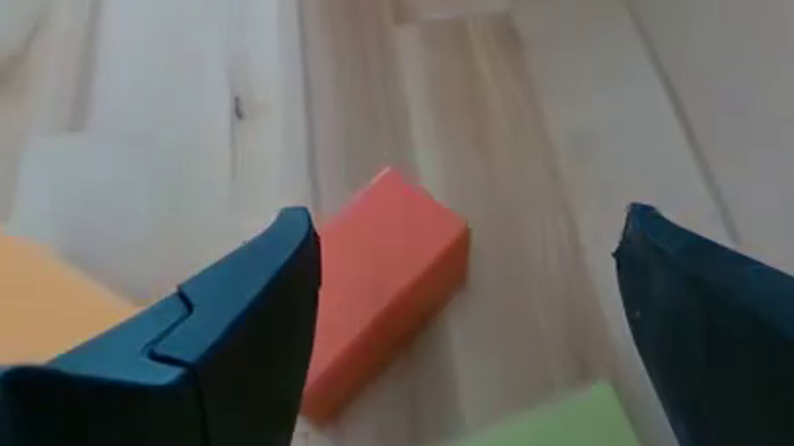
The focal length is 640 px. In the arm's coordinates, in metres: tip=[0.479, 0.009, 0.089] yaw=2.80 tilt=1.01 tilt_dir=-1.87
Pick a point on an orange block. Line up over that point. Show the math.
Orange block: at (12, 303)
Spot straight below the gripper: (468, 377)
Offset right in the picture: about -0.111 m
Offset up in the picture: about 0.010 m
Picture right, in the arm's axes = (cos(yaw), sin(yaw)) = (cos(2.80), sin(2.80)) = (-0.942, 0.335)
Picture up, in the arm's axes = (-sin(yaw), cos(yaw)) = (-0.335, -0.942)
Move = offset right * picture right + offset up * picture up = -0.111 * (-0.942, 0.335) + 0.010 * (-0.335, -0.942) = (0.101, -0.047) m
Target = tip + move = (0.479, 0.009) + (0.101, -0.047) = (0.580, -0.038) m
Length of the move = sqrt(0.101^2 + (-0.047)^2) = 0.111 m
Already lined up (within 0.02 m)? 0.111 >= 0.02, so no
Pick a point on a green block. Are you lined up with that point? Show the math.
Green block: at (531, 439)
Spot straight below the gripper: (468, 377)
Offset right in the picture: about 0.014 m
Offset up in the picture: about -0.018 m
Picture right, in the arm's axes = (cos(yaw), sin(yaw)) = (cos(2.80), sin(2.80)) = (-0.942, 0.335)
Picture up, in the arm's axes = (-sin(yaw), cos(yaw)) = (-0.335, -0.942)
Move = offset right * picture right + offset up * picture up = 0.014 * (-0.942, 0.335) + (-0.018) * (-0.335, -0.942) = (-0.007, 0.022) m
Target = tip + move = (0.479, 0.009) + (-0.007, 0.022) = (0.472, 0.031) m
Length of the move = sqrt((-0.007)^2 + 0.022^2) = 0.023 m
Lined up (within 0.02 m)? 0.023 >= 0.02, so no
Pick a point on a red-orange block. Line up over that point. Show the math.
Red-orange block: at (386, 278)
Spot straight below the gripper: (468, 377)
Offset right in the picture: about -0.019 m
Offset up in the picture: about 0.014 m
Picture right, in the arm's axes = (cos(yaw), sin(yaw)) = (cos(2.80), sin(2.80)) = (-0.942, 0.335)
Picture up, in the arm's axes = (-sin(yaw), cos(yaw)) = (-0.335, -0.942)
Move = offset right * picture right + offset up * picture up = -0.019 * (-0.942, 0.335) + 0.014 * (-0.335, -0.942) = (0.013, -0.020) m
Target = tip + move = (0.479, 0.009) + (0.013, -0.020) = (0.492, -0.011) m
Length of the move = sqrt(0.013^2 + (-0.020)^2) = 0.024 m
Already lined up (within 0.02 m)? 0.024 >= 0.02, so no
